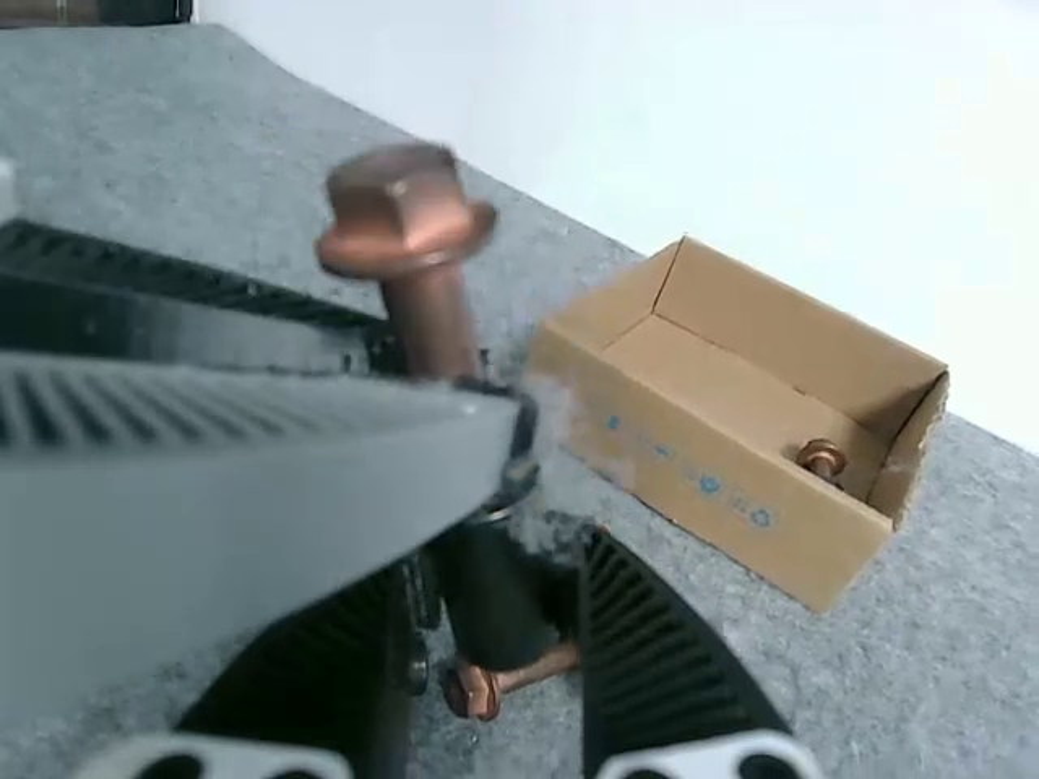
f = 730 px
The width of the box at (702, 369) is 16 cm.
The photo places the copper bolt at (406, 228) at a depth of 8 cm.
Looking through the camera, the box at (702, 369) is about 40 cm away.
